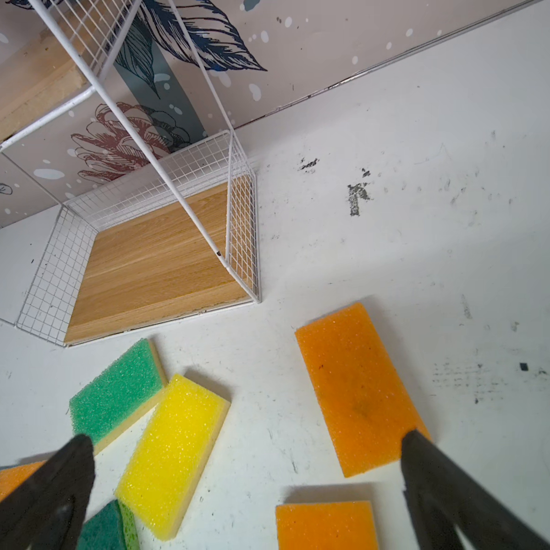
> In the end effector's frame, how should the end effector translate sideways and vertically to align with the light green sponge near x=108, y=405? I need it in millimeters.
The sideways and vertical offset from the gripper's axis to the light green sponge near x=108, y=405 is 150 mm to the left and 193 mm down.
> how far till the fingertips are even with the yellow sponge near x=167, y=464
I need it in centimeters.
That'd be 11.7 cm.
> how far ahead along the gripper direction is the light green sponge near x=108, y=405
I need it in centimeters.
18.4 cm ahead.
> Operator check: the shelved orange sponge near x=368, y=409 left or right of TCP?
Easy: right.
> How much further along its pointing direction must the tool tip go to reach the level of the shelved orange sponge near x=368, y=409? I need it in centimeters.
10.7 cm in the pointing direction.
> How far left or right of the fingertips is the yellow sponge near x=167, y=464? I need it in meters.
About 0.071 m to the left, I think.
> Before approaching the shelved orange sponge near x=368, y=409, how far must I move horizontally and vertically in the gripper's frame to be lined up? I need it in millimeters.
It's 97 mm to the right and 111 mm down in the gripper's frame.
